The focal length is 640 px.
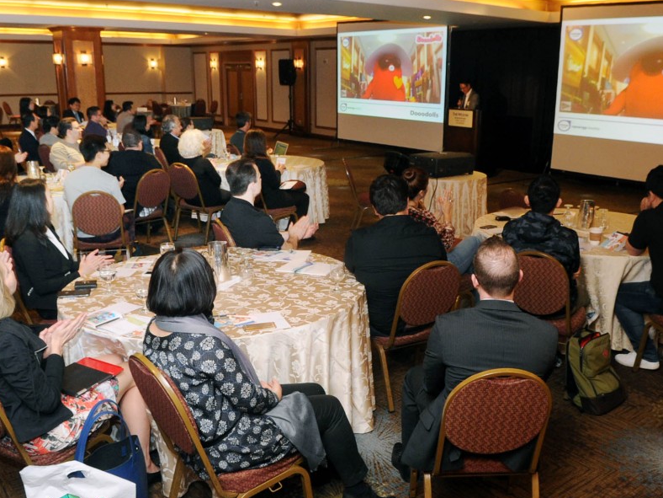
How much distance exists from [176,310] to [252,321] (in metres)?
0.69

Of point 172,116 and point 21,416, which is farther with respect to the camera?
point 172,116

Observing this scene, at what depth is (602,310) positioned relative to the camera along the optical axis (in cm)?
388

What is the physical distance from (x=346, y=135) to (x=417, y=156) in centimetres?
884

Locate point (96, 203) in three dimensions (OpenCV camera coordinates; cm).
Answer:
(-177, -34, 487)

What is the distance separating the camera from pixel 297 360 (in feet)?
8.94

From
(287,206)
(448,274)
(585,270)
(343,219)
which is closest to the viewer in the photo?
(448,274)

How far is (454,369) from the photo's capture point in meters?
2.15

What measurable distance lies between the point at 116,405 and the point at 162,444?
0.81ft

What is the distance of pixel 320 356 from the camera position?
277 centimetres

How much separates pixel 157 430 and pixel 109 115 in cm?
1092

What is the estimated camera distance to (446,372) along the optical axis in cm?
220

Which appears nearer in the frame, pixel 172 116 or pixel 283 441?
pixel 283 441

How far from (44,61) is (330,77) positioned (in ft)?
31.6

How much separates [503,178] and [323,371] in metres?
9.19

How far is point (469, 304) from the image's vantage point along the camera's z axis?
4.71 m

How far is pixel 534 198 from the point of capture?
362cm

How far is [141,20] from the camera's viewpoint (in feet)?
44.0

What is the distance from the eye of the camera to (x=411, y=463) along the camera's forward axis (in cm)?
226

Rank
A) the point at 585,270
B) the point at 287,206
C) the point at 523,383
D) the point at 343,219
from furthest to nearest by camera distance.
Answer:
1. the point at 343,219
2. the point at 287,206
3. the point at 585,270
4. the point at 523,383

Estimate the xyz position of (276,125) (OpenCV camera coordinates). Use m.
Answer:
(-1.59, -3.58, 18.54)

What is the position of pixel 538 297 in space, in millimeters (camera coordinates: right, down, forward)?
(1147, 265, 3476)

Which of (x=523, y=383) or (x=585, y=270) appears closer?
(x=523, y=383)
